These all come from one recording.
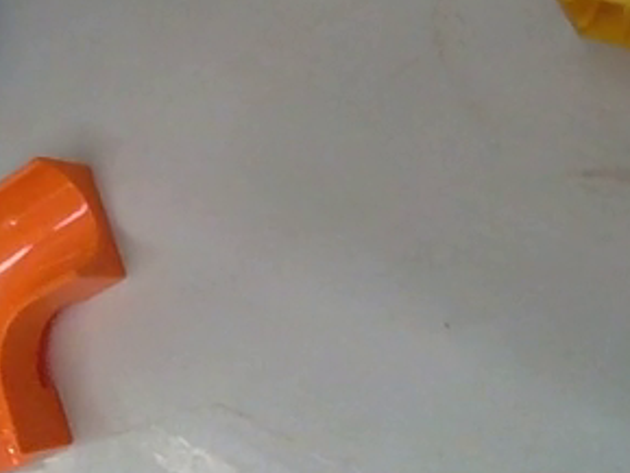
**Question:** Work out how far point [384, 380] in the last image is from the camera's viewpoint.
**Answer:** 7.0 inches.

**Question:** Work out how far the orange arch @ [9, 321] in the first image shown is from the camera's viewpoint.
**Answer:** 7.8 inches.

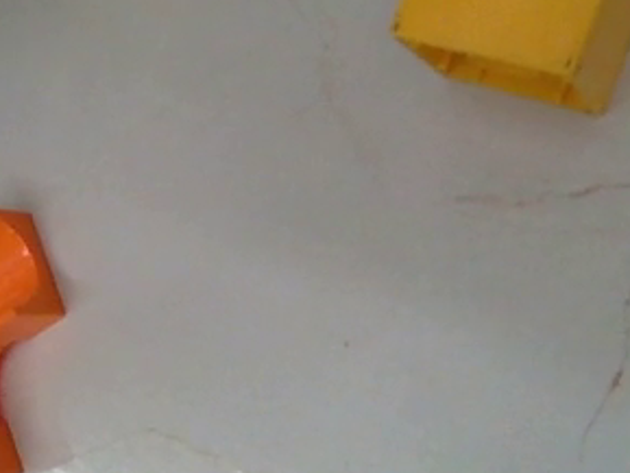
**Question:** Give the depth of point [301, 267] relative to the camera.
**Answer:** 7.5 inches.

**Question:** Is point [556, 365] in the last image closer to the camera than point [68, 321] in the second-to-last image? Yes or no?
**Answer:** Yes.

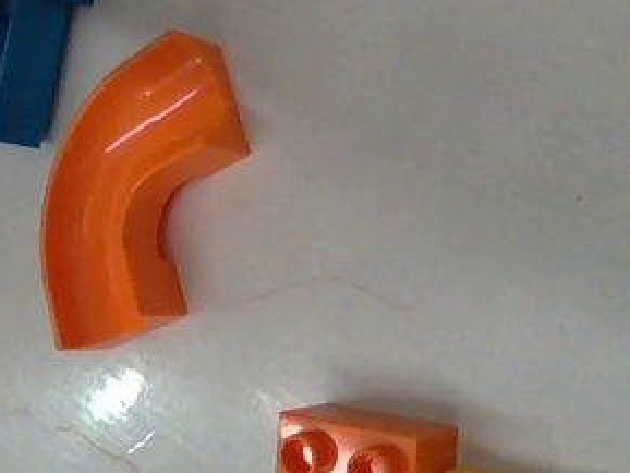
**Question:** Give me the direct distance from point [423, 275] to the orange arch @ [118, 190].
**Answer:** 3.1 inches.

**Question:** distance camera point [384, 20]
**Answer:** 7.8 inches.

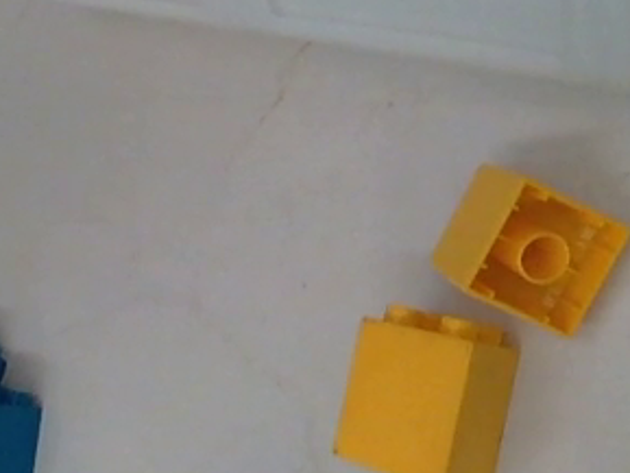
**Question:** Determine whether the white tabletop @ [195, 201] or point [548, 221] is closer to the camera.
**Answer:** Point [548, 221].

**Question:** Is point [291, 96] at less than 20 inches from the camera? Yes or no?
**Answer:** Yes.

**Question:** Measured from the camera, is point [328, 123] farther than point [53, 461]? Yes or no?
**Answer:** No.

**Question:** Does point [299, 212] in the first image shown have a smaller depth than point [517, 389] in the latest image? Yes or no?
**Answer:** Yes.

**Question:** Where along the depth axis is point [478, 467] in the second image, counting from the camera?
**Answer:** 6.7 inches.

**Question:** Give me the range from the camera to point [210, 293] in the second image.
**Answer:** 7.9 inches.

